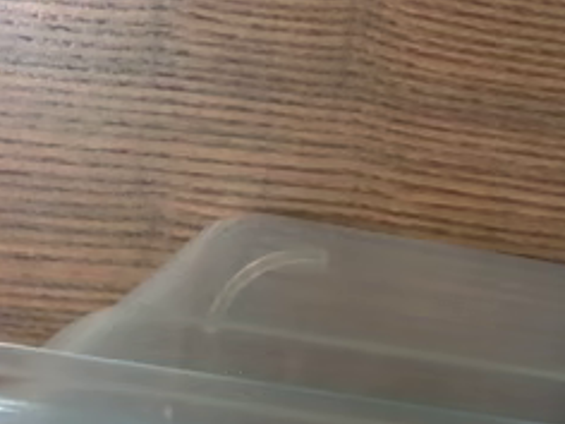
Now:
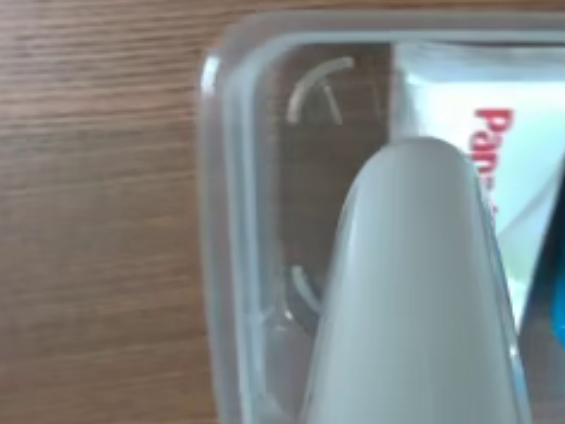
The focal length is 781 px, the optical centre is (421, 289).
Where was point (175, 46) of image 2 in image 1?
[30, 188]
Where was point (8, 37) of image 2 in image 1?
out of view
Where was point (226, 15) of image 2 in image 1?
[123, 153]
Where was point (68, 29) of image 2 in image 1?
out of view
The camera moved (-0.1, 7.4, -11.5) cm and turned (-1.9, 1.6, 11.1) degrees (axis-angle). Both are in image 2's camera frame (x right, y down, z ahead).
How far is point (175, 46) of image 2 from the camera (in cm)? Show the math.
Match in image 1: (30, 188)
Lens distortion: small
With the camera's turn undone = (30, 188) rotated by (1.9, -1.6, -11.1) degrees = (-14, 241)
Parallax in y = 241 - 46 = 195 px
Pixels from centre = 241 - 289 = -48 px
Depth = (focal length * move down - pixels from centre * move ahead) / parallax = (781 * 7.4 - (-48) * (-11.5)) / 195 = (5779.4 - 552) / 195 = 5227.4 / 195 = 26.8 cm
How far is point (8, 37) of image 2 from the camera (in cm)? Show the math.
Match in image 1: out of view, so can't triangulate
Depth by eye ≈ 26.0 cm
